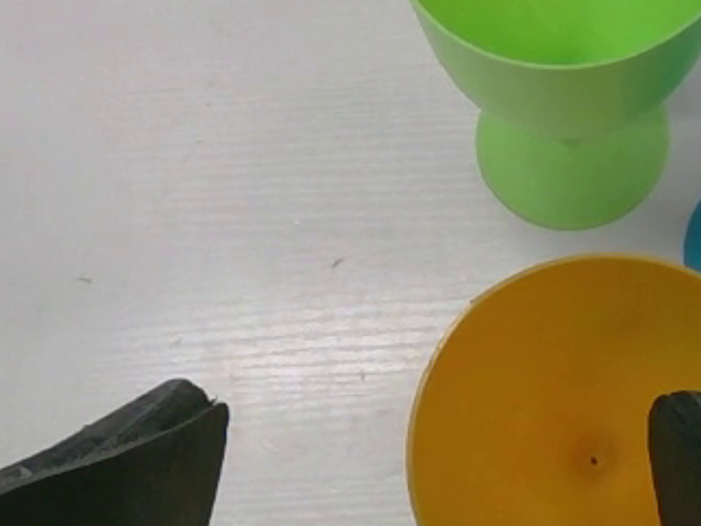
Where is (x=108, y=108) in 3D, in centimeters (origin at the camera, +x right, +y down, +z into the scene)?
(-10.2, -6.6, 41.4)

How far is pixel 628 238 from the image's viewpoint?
13.79 inches

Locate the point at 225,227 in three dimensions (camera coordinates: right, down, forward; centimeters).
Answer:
(-5.0, -1.4, 39.0)

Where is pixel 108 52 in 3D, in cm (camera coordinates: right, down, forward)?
(-10.3, -9.1, 41.9)

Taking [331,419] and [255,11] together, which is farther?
[255,11]

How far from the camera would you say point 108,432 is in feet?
0.395

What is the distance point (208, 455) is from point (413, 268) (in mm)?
230

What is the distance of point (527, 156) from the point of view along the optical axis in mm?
362

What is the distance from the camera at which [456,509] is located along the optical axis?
0.688ft

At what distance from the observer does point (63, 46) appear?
0.425 meters

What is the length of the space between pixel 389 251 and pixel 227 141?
8.5 cm

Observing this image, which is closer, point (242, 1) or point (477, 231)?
point (477, 231)

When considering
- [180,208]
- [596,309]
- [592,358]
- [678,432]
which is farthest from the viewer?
[180,208]

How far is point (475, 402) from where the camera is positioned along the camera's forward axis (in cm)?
22.3

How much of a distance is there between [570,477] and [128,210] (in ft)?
0.716

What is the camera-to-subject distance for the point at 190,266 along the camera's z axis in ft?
1.280

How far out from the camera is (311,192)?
1.260 feet

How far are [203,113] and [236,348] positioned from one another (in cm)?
10.1

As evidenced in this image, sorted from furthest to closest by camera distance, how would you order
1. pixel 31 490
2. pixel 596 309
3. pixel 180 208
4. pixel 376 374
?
pixel 180 208, pixel 376 374, pixel 596 309, pixel 31 490

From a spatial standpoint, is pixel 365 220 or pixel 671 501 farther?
pixel 365 220

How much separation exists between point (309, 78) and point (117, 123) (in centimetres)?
8.5

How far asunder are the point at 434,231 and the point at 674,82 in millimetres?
152

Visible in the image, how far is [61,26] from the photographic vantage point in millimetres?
427
